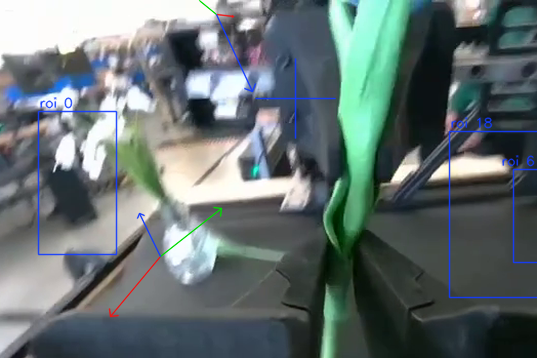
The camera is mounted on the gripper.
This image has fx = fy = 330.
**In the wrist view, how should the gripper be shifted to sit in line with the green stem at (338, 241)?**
Left by 2 mm; up by 9 mm.

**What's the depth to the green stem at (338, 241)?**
About 94 mm.

